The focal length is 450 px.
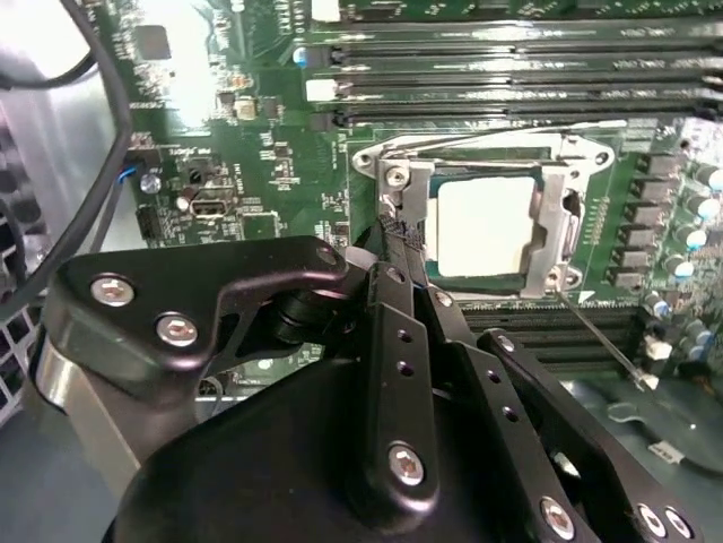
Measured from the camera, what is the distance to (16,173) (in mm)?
194

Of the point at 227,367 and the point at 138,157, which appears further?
the point at 138,157

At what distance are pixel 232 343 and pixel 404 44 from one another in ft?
0.390

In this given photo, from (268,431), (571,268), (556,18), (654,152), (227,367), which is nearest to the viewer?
(268,431)

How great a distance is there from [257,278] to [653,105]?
6.43 inches

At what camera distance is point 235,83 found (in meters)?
0.162

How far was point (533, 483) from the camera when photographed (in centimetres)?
6.9

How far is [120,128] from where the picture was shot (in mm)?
157

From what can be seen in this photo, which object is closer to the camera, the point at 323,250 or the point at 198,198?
the point at 323,250

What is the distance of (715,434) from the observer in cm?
20.4

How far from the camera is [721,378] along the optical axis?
0.759 feet

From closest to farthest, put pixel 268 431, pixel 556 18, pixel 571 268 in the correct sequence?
pixel 268 431 → pixel 556 18 → pixel 571 268

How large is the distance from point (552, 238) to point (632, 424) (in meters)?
0.110

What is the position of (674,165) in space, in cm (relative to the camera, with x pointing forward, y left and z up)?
(17.4, -12.4, 4.1)

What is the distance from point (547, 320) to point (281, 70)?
16.2 centimetres

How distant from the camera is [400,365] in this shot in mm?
83

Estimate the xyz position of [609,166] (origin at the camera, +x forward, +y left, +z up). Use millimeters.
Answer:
(179, -100, 41)

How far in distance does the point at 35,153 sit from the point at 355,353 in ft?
0.592

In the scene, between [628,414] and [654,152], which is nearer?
[654,152]

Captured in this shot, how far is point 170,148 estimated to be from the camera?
0.576ft

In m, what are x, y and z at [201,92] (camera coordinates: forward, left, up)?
(0.165, 0.058, 0.066)

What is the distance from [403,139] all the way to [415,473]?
13.6 centimetres

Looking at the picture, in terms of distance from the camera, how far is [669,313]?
0.692 feet
